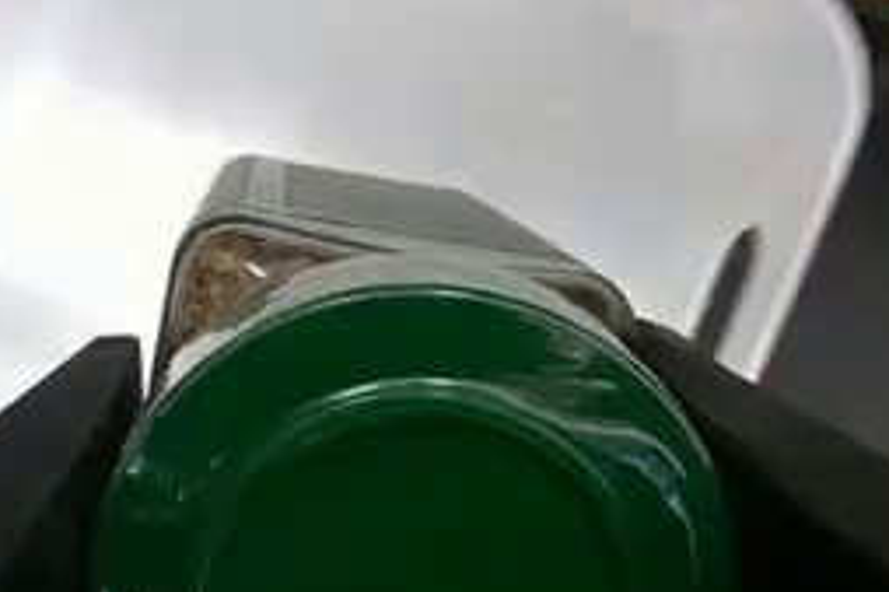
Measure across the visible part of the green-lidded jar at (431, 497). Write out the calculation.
True size ≈ 4.2 cm
Edges: (106, 497), (722, 497)
Apparent size = 722 - 106 = 616 px
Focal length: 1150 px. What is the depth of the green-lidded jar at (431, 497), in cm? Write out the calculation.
Distance = focal length * true size / apparent size = 1150 * 4.2 / 616 = 7.8 cm
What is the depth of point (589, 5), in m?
0.220
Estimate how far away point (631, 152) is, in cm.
23.0
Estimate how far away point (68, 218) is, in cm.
26.9
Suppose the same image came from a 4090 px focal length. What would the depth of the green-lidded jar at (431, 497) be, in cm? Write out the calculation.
Distance = focal length * true size / apparent size = 4090 * 4.2 / 616 = 27.9 cm
